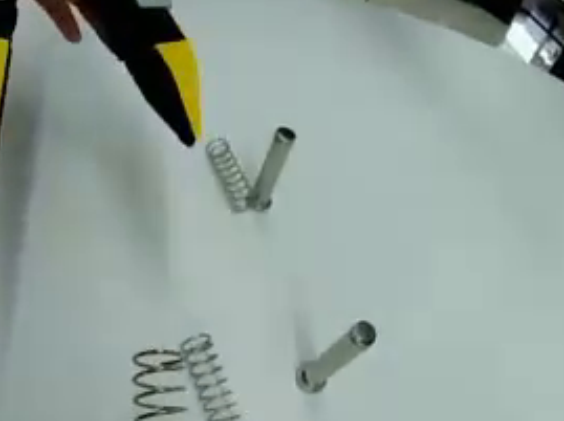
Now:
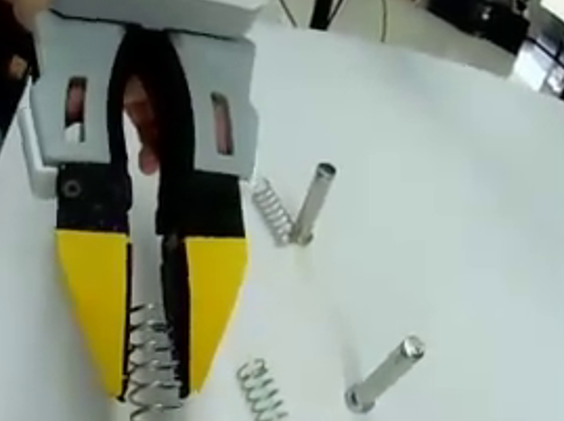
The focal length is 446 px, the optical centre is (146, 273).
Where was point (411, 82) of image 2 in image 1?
[392, 45]
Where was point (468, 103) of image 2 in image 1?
[451, 71]
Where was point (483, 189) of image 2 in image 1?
[458, 161]
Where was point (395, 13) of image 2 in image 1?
out of view
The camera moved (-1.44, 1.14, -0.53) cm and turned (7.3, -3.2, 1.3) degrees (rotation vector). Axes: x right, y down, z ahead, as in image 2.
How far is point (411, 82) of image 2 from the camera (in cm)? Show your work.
In image 1: (392, 45)
Lens distortion: too large to triangulate
Depth: about 46.6 cm
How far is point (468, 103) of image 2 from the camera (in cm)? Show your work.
In image 1: (451, 71)
Lens distortion: too large to triangulate
Depth: about 45.5 cm
